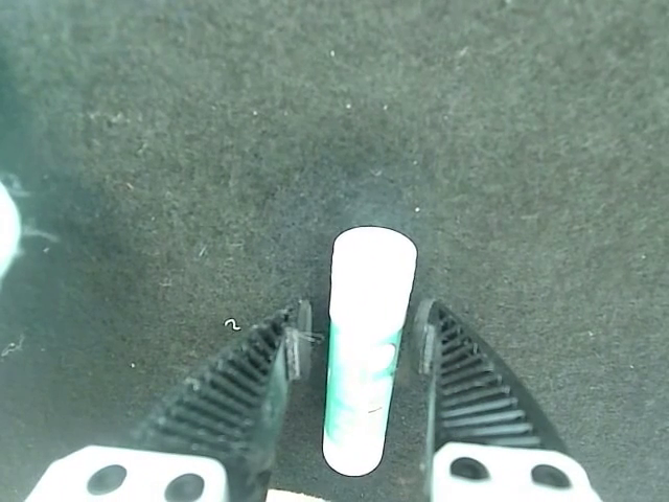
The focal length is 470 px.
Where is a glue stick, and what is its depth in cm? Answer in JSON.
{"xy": [372, 256], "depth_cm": 12.0}
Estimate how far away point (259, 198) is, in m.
0.133
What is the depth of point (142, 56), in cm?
11.7
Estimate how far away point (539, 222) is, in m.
0.131
